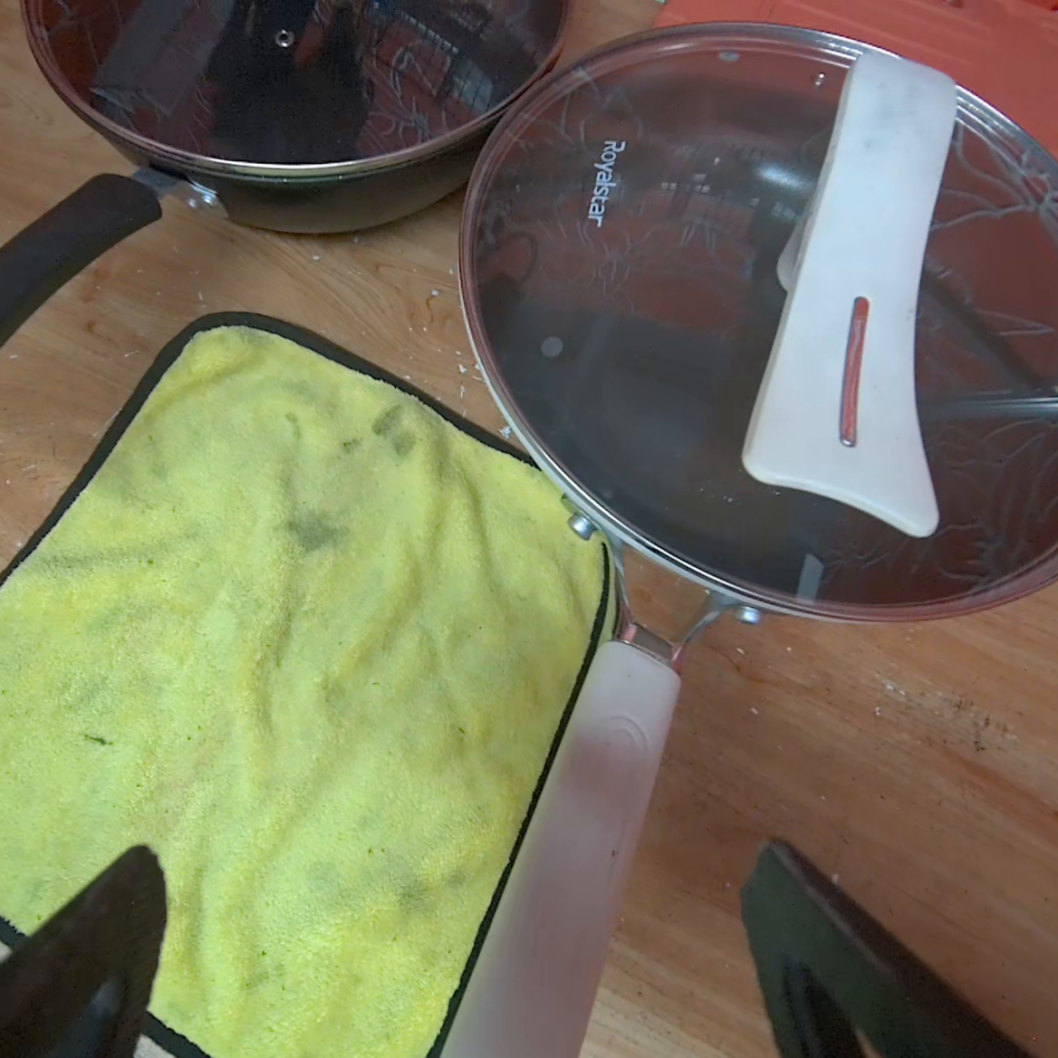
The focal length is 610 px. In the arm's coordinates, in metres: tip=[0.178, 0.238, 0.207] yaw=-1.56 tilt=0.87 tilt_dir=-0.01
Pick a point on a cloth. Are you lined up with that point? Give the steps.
Cloth: pixel (269, 659)
Where the gripper would land if lowered vertically: (453, 833)
Offset right in the image ~ -0.091 m
Offset up in the image ~ 0.072 m
Image right, in the arm's axes = (cos(yaw), sin(yaw)) = (cos(-1.56), sin(-1.56)) = (0.011, -1.000)
Image up, in the arm's axes = (-sin(yaw), cos(yaw)) = (1.000, 0.011)
Move = offset right * image right + offset up * image up = -0.091 * (0.011, -1.000) + 0.072 * (1.000, 0.011) = (0.071, 0.092) m
Goal = tip + move = (0.178, 0.238) + (0.071, 0.092) = (0.249, 0.330) m
Distance to move = sqrt(0.071**2 + 0.092**2) = 0.116 m
Lined up (within 0.02 m)? 0.116 >= 0.02, so no
